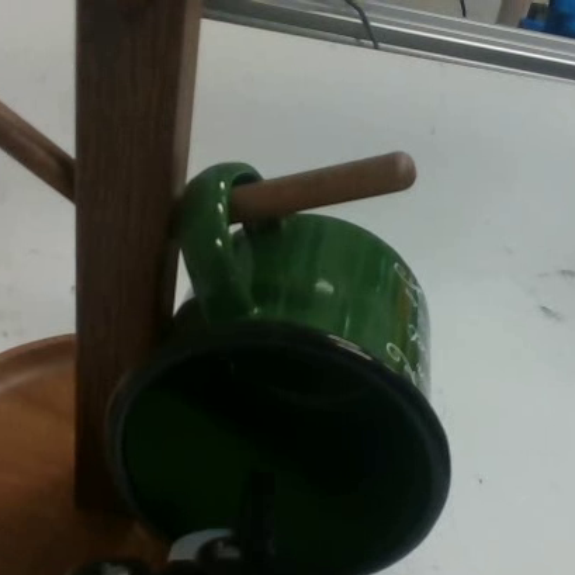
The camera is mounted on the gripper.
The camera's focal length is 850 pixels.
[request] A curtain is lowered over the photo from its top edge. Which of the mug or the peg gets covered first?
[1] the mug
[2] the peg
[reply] 2
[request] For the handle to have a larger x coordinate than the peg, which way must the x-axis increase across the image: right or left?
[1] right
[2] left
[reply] 2
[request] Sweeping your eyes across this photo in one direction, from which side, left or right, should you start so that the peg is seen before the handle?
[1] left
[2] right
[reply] 2
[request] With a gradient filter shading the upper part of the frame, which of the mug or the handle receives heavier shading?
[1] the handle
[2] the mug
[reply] 1
